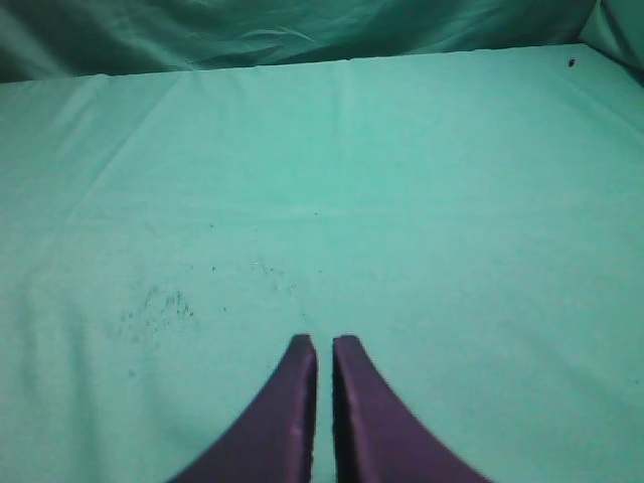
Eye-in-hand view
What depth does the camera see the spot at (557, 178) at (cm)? approximately 40.1 centimetres
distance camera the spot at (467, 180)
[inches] approximately 16.2 inches
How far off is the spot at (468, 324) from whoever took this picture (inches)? approximately 11.5 inches
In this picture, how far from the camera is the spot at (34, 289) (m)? approximately 0.361 metres
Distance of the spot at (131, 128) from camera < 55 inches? yep
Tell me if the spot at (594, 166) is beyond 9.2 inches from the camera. yep
